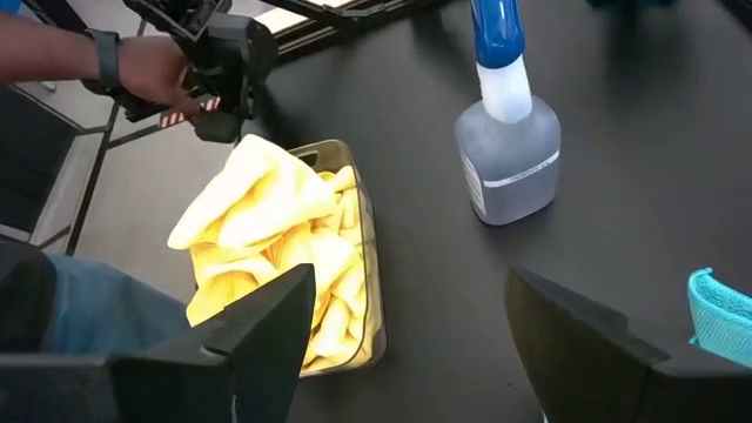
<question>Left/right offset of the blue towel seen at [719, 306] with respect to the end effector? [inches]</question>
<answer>8.5 to the right</answer>
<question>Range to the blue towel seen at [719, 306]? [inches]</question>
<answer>9.8</answer>
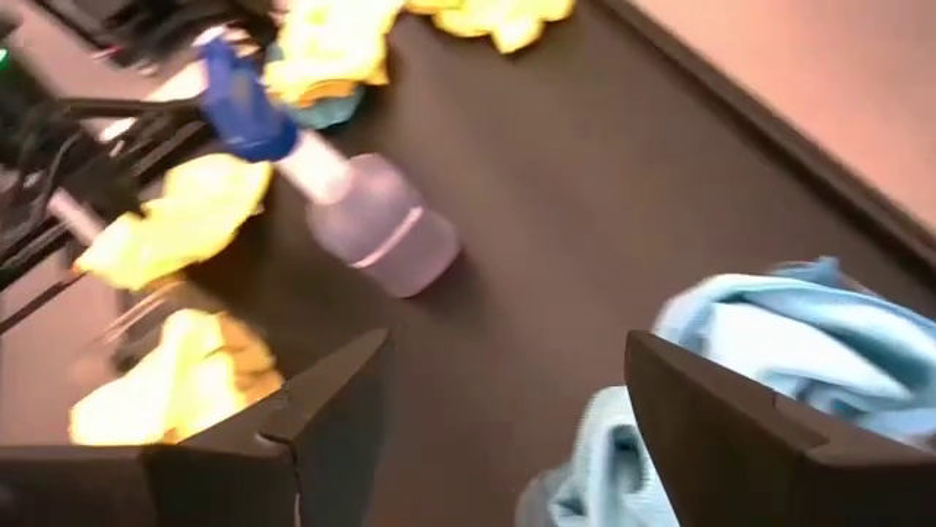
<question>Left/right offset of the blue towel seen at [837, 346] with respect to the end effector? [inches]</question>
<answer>8.0 to the right</answer>
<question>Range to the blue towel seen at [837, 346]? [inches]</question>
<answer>10.7</answer>
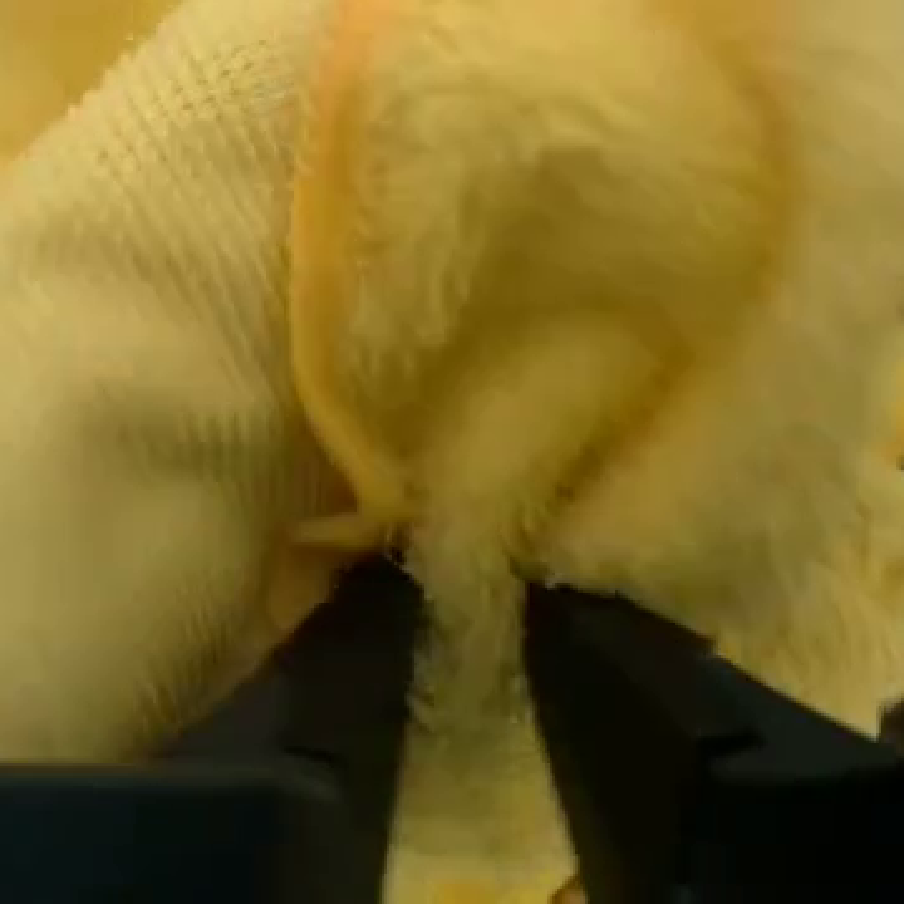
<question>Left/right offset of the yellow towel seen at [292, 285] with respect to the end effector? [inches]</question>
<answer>0.8 to the left</answer>
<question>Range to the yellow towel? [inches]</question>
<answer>3.4</answer>
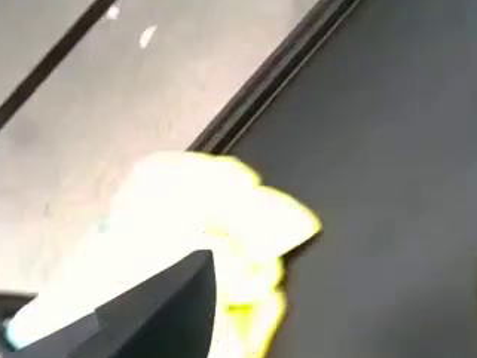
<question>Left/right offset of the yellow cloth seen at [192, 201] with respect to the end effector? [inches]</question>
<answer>3.7 to the left</answer>
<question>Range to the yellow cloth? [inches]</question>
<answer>14.1</answer>
